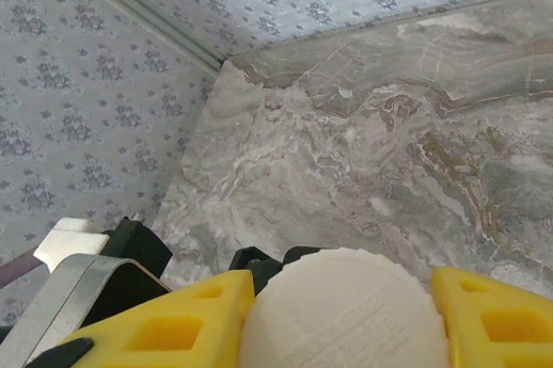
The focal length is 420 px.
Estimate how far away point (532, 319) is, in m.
0.071
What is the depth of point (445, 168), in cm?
42.6
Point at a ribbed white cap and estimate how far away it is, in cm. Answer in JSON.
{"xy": [343, 317], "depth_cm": 7.4}
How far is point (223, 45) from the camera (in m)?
0.818
